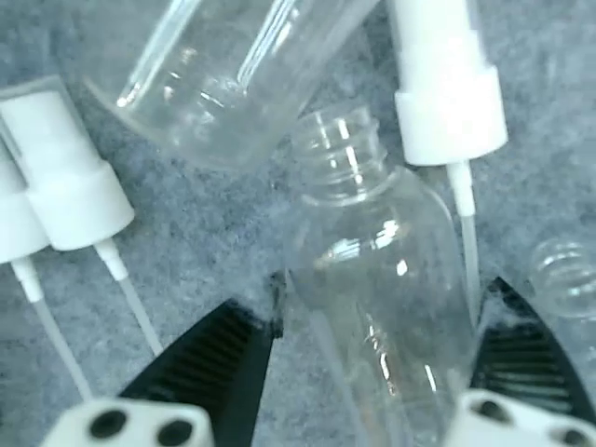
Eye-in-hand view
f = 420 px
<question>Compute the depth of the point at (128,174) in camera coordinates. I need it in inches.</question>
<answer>4.8 in.</answer>
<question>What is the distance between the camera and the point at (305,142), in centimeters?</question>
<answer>11.2 cm.</answer>
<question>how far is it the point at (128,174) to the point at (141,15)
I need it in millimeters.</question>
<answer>42 mm.</answer>
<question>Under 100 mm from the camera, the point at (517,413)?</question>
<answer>Yep.</answer>
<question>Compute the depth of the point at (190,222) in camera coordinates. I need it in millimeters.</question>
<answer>127 mm.</answer>
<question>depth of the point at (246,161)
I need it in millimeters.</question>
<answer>117 mm.</answer>
